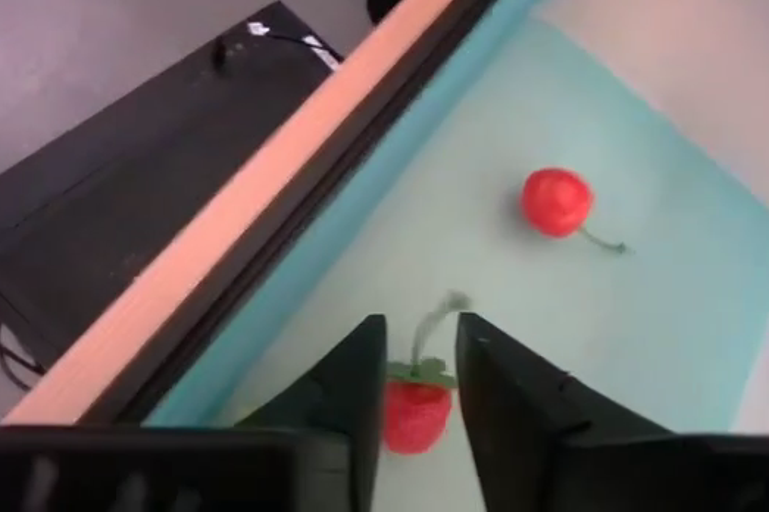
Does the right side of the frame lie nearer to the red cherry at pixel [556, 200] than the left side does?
yes

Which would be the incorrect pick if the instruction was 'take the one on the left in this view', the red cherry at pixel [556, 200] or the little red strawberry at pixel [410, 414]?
the red cherry

